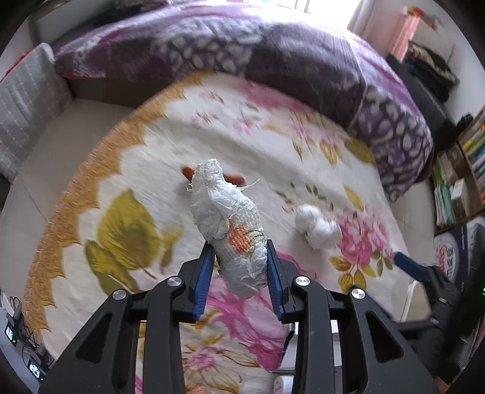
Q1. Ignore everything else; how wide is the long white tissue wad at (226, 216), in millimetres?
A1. 36

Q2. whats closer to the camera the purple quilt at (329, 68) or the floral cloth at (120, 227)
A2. floral cloth

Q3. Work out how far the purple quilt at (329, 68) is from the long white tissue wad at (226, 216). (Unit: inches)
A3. 15.7

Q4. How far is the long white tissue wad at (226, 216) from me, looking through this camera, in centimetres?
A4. 10.3

